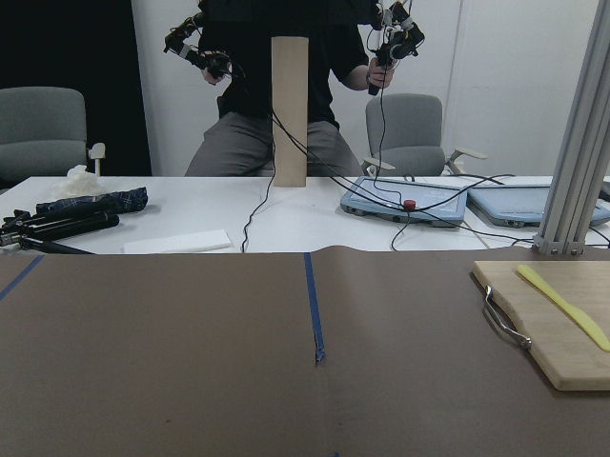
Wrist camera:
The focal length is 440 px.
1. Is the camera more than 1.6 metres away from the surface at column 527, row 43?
Yes.
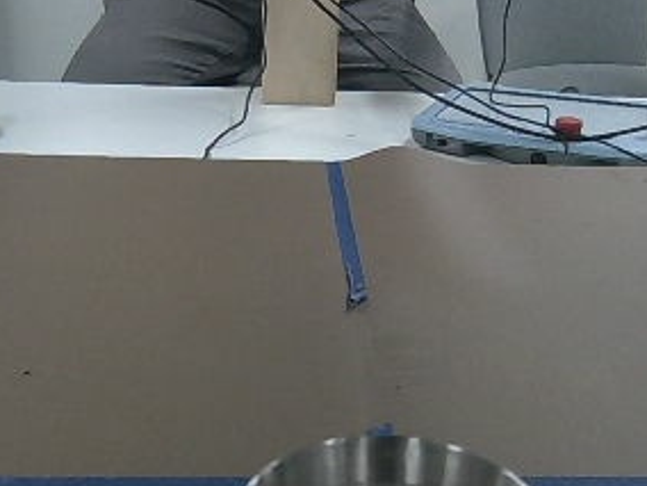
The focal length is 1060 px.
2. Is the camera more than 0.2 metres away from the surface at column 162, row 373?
Yes.
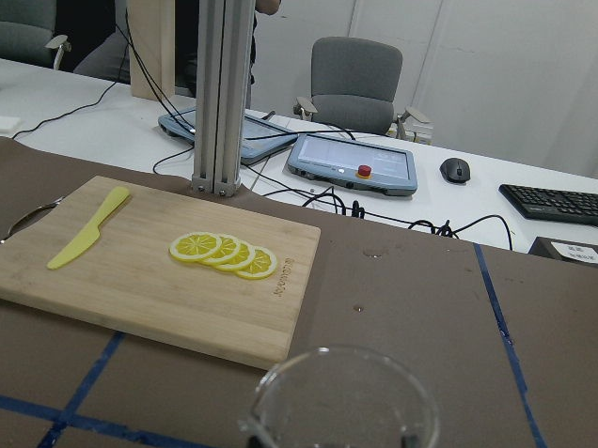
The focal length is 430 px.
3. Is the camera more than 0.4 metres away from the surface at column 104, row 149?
Yes.
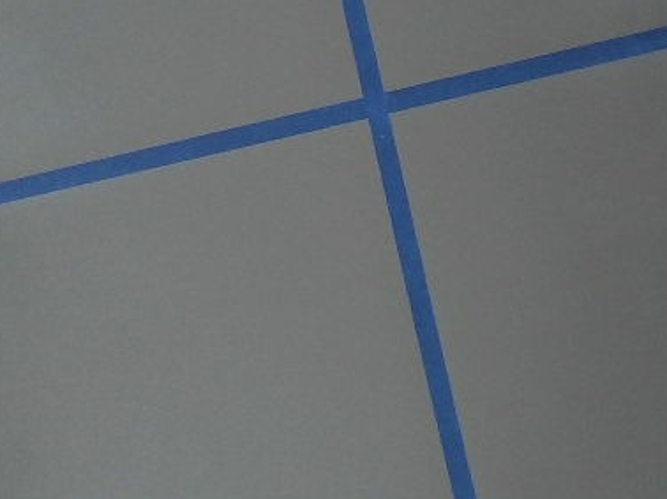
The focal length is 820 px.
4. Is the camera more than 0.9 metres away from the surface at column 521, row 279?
No.
